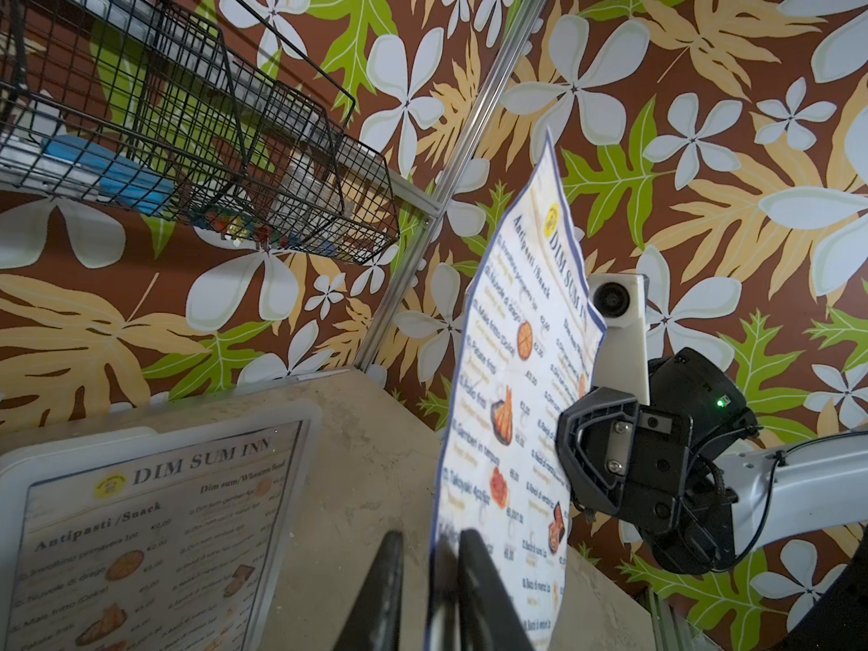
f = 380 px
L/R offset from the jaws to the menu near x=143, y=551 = left: 15.6 cm
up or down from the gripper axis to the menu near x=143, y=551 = down
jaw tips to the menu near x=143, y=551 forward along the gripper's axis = 6.8 cm
